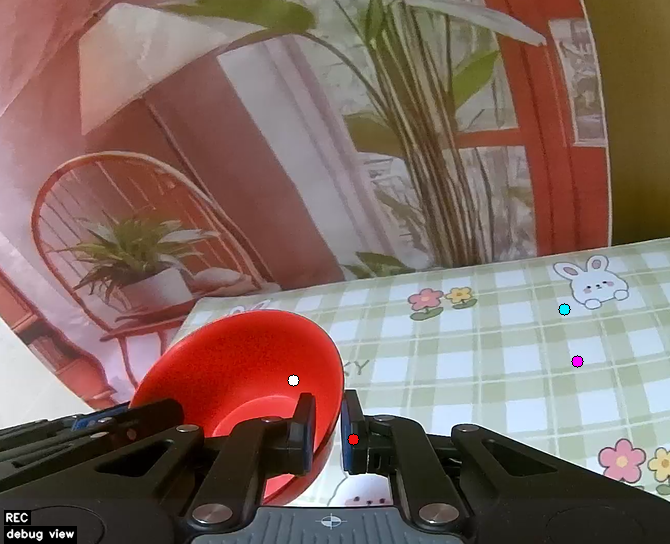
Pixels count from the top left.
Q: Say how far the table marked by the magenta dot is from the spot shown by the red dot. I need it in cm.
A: 31.2
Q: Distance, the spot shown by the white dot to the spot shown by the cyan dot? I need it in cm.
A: 32.0
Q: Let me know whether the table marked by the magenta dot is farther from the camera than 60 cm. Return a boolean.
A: False
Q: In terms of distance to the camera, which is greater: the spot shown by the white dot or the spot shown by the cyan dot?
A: spot shown by the cyan dot
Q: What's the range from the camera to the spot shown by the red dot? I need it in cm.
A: 9.3
